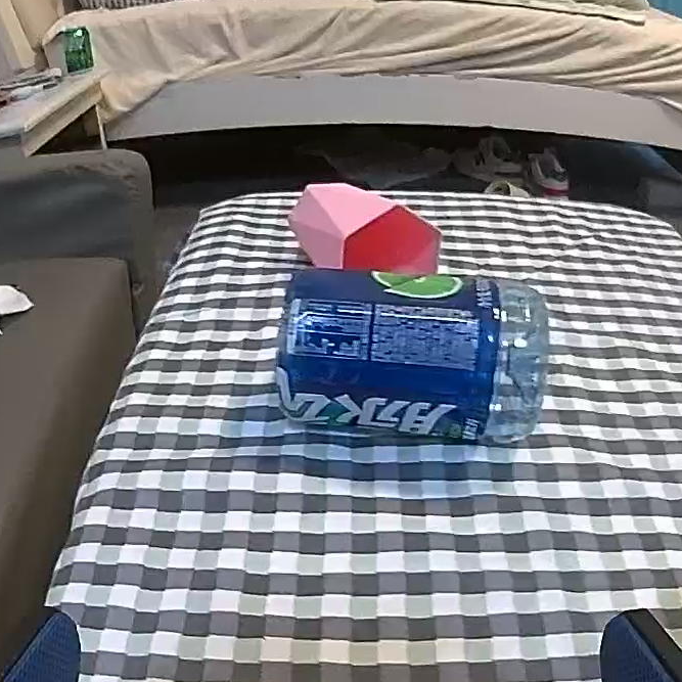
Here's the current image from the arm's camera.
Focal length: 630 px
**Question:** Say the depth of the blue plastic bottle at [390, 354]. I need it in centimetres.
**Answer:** ~24.7 cm

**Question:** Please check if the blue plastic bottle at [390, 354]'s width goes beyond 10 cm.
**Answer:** no

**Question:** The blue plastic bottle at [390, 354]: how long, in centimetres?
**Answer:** ~11.0 cm

